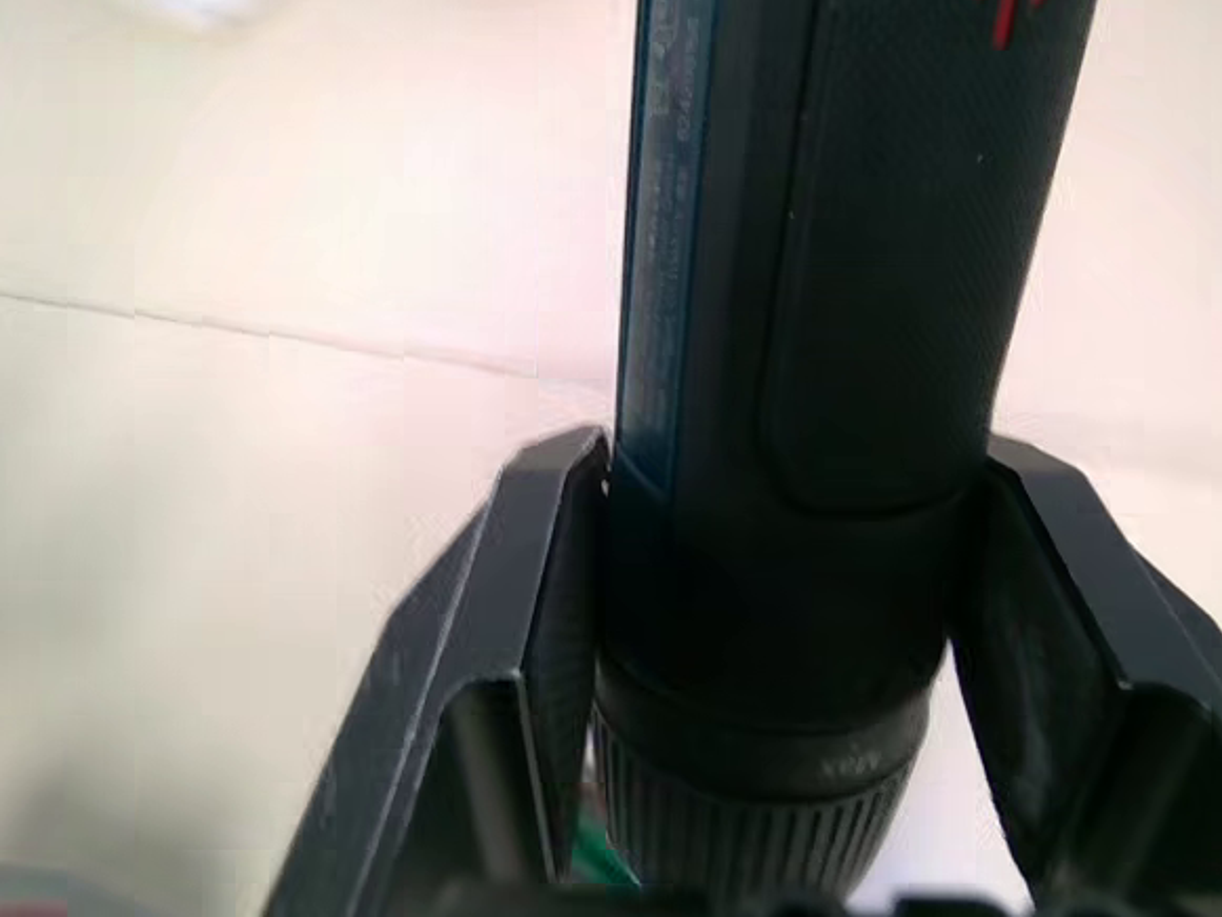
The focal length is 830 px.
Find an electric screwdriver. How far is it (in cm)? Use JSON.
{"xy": [857, 74], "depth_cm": 5.8}
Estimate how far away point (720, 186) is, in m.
0.063
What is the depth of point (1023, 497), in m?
0.073
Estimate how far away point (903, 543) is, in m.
0.073
